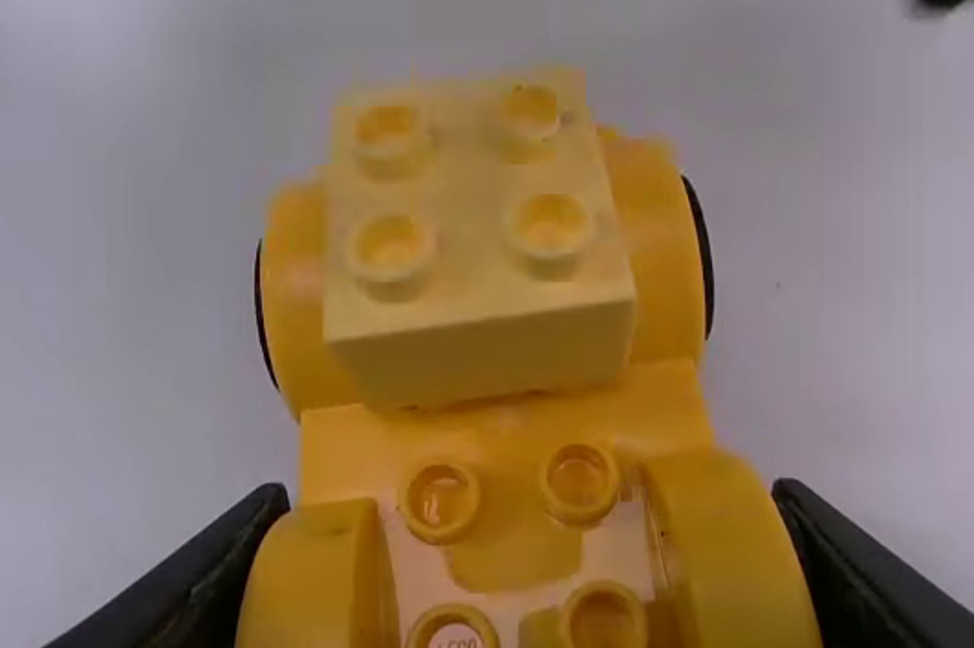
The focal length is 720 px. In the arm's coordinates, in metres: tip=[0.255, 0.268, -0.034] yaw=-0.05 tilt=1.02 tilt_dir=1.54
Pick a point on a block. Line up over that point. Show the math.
Block: pixel (480, 280)
Spot straight below the gripper: (534, 524)
Offset right in the image ≈ -0.005 m
Offset up in the image ≈ 0.019 m
Image right, in the arm's axes = (cos(yaw), sin(yaw)) = (cos(-0.05), sin(-0.05)) = (0.999, -0.050)
Image up, in the arm's axes = (-sin(yaw), cos(yaw)) = (0.050, 0.999)
Move = offset right × image right + offset up × image up = -0.005 × (0.999, -0.050) + 0.019 × (0.050, 0.999) = (-0.004, 0.019) m
New position = tip + move = (0.255, 0.268) + (-0.004, 0.019) = (0.251, 0.287) m
Distance to move = √((-0.004)² + 0.019²) = 0.019 m
Lined up already (within 0.02 m)? 0.019 < 0.02, so yes
